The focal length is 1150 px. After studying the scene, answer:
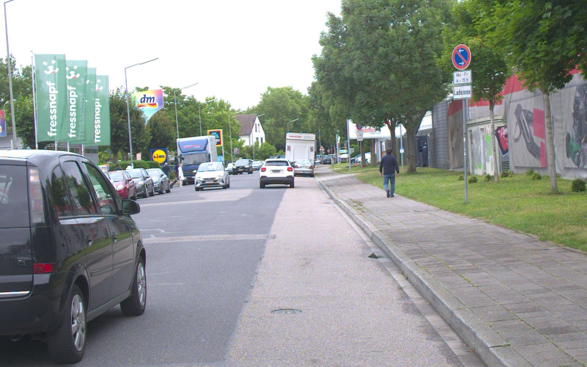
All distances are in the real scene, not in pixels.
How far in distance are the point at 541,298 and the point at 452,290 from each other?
1.37 meters

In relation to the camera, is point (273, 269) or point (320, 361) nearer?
point (320, 361)

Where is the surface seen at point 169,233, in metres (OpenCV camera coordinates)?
(-2.62, 1.05, 24.27)

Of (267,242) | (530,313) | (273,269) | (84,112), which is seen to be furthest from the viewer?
(84,112)

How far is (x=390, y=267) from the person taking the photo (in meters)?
16.2

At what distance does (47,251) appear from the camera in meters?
7.79

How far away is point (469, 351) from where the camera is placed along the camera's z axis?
30.3ft

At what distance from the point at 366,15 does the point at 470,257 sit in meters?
45.0

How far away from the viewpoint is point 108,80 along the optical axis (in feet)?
207

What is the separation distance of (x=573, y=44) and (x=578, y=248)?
3001 mm

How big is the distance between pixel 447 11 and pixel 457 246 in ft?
140

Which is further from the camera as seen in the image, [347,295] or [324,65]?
[324,65]

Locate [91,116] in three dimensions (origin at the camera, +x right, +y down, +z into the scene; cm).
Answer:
(-979, -325, 5579)

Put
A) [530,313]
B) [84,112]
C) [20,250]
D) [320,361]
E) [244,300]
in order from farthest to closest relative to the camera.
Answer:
[84,112] → [244,300] → [530,313] → [320,361] → [20,250]

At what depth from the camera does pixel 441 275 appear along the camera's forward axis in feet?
44.1

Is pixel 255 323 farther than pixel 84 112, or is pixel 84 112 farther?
pixel 84 112

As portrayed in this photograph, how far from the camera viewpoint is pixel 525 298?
10936 mm

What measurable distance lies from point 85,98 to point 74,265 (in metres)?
48.6

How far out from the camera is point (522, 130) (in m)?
46.2

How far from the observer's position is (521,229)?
1905 centimetres

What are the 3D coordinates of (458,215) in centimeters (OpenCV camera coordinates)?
(368, 70, 2561)

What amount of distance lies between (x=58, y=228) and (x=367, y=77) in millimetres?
50379

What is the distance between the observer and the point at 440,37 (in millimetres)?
58033
